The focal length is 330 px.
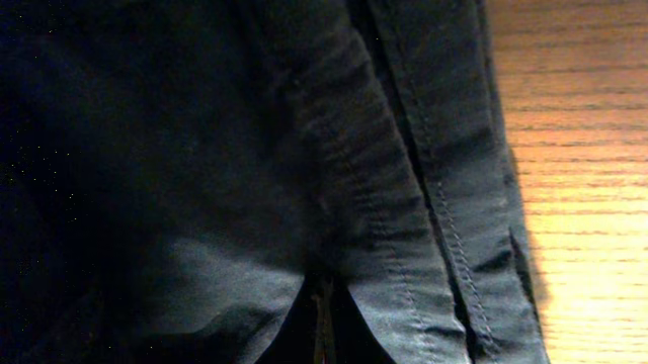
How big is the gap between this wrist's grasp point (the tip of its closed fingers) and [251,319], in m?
0.023

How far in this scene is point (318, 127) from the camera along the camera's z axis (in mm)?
66

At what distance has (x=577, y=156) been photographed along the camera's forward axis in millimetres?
69

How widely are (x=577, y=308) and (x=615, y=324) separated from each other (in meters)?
0.016

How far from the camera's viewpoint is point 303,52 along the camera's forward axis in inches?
2.30

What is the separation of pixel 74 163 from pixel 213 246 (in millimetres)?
36

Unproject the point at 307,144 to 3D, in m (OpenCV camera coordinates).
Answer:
(-0.003, -0.008, 0.069)

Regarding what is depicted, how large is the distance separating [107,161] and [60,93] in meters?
0.016

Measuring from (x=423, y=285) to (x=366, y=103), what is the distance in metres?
0.052

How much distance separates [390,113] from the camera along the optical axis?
0.207 ft

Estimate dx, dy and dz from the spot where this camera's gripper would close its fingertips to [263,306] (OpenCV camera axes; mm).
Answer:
(-17, 2, 2)

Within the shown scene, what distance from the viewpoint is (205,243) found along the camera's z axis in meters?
0.084

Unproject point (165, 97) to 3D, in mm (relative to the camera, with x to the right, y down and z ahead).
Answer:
(-30, -16, 64)

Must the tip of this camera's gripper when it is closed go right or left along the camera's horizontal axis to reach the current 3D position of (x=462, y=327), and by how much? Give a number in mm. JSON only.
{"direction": "right", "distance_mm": 41}

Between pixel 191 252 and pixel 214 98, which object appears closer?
pixel 214 98

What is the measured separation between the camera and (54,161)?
72 millimetres

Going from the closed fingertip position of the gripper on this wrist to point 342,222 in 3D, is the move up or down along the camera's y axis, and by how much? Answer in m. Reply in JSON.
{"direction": "up", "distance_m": 0.025}

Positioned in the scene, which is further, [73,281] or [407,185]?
[73,281]

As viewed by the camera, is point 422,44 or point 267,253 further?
point 267,253

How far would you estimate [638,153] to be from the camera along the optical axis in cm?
6.8

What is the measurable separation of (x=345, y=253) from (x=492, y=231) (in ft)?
0.115

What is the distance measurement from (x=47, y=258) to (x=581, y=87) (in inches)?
5.09

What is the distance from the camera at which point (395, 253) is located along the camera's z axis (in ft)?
0.265

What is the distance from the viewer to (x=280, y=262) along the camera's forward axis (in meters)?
0.087

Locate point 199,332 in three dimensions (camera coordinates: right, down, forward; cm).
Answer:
(-3.9, 4.8, 10.4)
